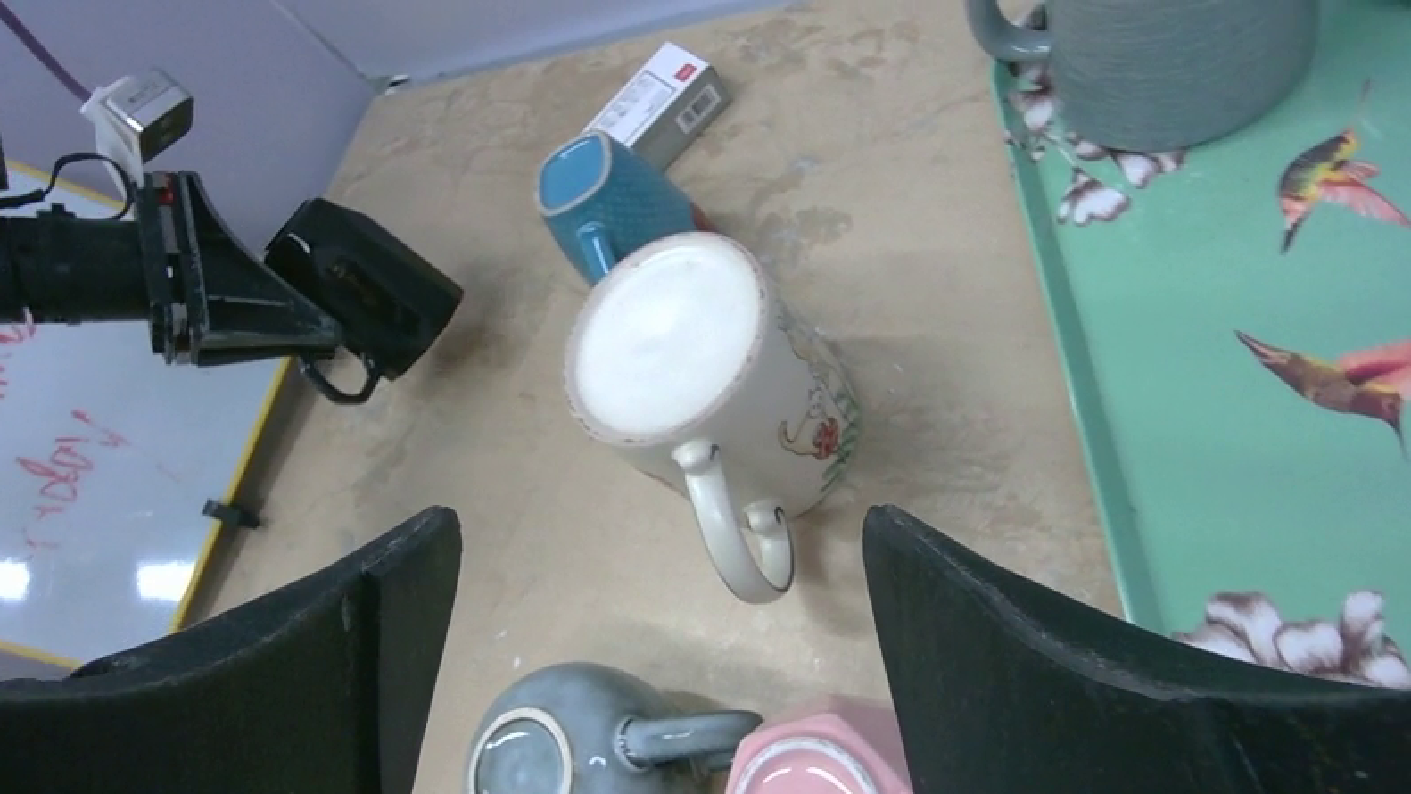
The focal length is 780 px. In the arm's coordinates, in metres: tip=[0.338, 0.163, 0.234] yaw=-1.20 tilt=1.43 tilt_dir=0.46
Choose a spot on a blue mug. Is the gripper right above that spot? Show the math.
Blue mug: pixel (614, 206)
Where the gripper would land: (949, 699)
Offset right in the image ≈ -0.102 m
Offset up in the image ≈ 0.240 m
Image right, in the arm's axes = (cos(yaw), sin(yaw)) = (cos(-1.20), sin(-1.20)) = (0.362, -0.932)
Image up, in the arm's axes = (-sin(yaw), cos(yaw)) = (0.932, 0.362)
Move = offset right × image right + offset up × image up = -0.102 × (0.362, -0.932) + 0.240 × (0.932, 0.362) = (0.187, 0.182) m
New position = tip + move = (0.338, 0.163) + (0.187, 0.182) = (0.525, 0.345) m
Length of the move = √(0.187² + 0.182²) = 0.261 m
Lined up (within 0.02 m)? 0.261 ≥ 0.02, so no
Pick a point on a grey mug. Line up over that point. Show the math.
Grey mug: pixel (1172, 70)
Where the gripper would land: (949, 699)
Offset right in the image ≈ 0.143 m
Offset up in the image ≈ 0.220 m
Image right, in the arm's axes = (cos(yaw), sin(yaw)) = (cos(-1.20), sin(-1.20)) = (0.362, -0.932)
Image up, in the arm's axes = (-sin(yaw), cos(yaw)) = (0.932, 0.362)
Move = offset right × image right + offset up × image up = 0.143 × (0.362, -0.932) + 0.220 × (0.932, 0.362) = (0.257, -0.054) m
New position = tip + move = (0.338, 0.163) + (0.257, -0.054) = (0.595, 0.109) m
Length of the move = √(0.257² + (-0.054)²) = 0.263 m
Lined up before moving (within 0.02 m)? 0.263 ≥ 0.02, so no
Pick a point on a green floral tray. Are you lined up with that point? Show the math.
Green floral tray: pixel (1224, 248)
Where the gripper would land: (949, 699)
Offset right in the image ≈ 0.145 m
Offset up in the image ≈ 0.164 m
Image right, in the arm's axes = (cos(yaw), sin(yaw)) = (cos(-1.20), sin(-1.20)) = (0.362, -0.932)
Image up, in the arm's axes = (-sin(yaw), cos(yaw)) = (0.932, 0.362)
Move = offset right × image right + offset up × image up = 0.145 × (0.362, -0.932) + 0.164 × (0.932, 0.362) = (0.205, -0.076) m
New position = tip + move = (0.338, 0.163) + (0.205, -0.076) = (0.543, 0.087) m
Length of the move = √(0.205² + (-0.076)²) = 0.219 m
Lined up (within 0.02 m)? 0.219 ≥ 0.02, so no
